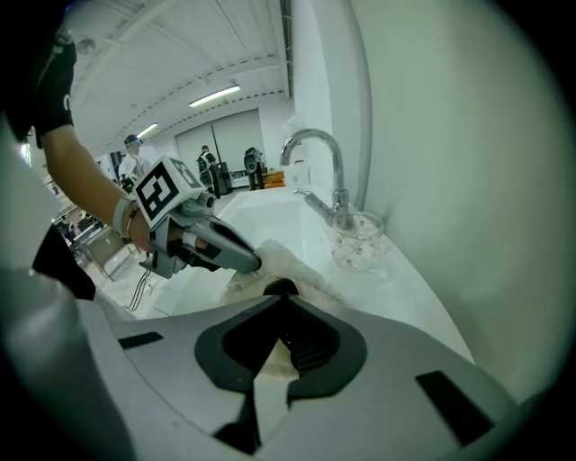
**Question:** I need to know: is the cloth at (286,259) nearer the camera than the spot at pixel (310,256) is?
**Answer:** Yes

